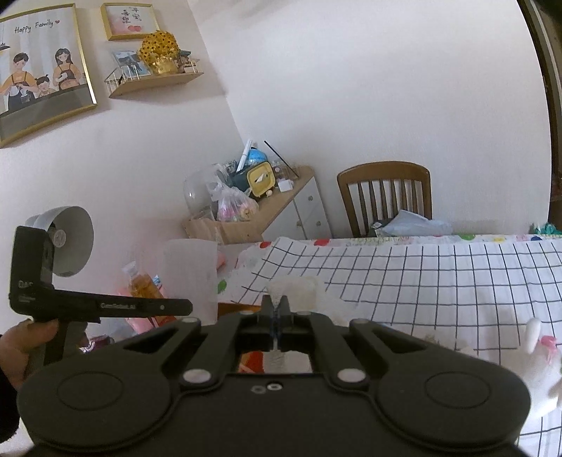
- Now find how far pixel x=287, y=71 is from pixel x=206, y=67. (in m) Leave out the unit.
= 0.437
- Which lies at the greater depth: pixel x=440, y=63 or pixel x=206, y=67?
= pixel x=206, y=67
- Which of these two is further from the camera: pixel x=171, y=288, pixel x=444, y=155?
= pixel x=444, y=155
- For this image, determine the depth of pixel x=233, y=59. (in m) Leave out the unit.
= 1.125
